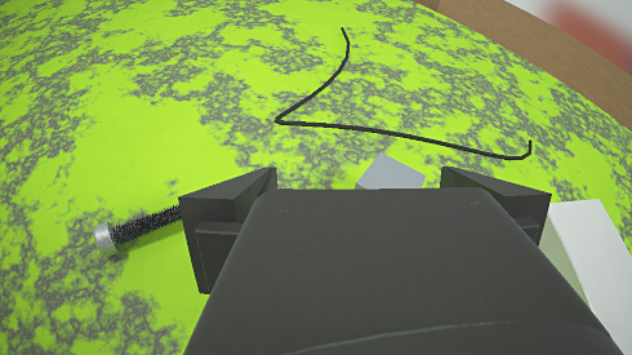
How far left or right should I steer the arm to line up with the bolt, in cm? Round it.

12 cm to the left.

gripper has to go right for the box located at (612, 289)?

Yes.

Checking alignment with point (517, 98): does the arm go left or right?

Right.

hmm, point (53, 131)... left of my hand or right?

Left.

